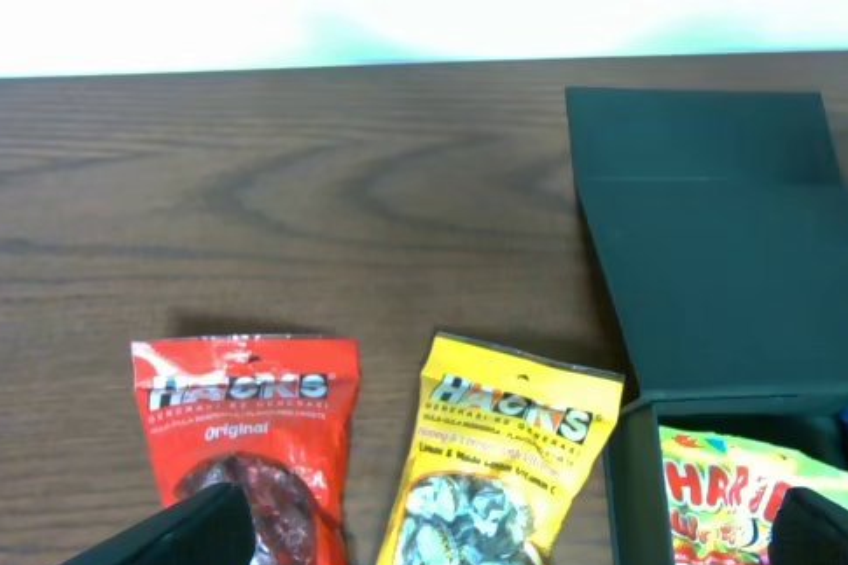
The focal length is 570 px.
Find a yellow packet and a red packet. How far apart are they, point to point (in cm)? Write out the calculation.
Yellow packet: at (516, 410), depth ≈ 30.6 cm
Red packet: at (245, 396), depth ≈ 29.6 cm
Gap in the image plane ≈ 14.2 cm
Depth gap = 30.6 - 29.6 = 1.0 cm
Straight-line distance = √(gap in the image plane² + depth gap²) = √(14.2² + 1.0²) = 14.2 cm
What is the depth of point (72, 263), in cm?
33.9
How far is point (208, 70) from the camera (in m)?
0.389
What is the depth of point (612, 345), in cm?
35.8
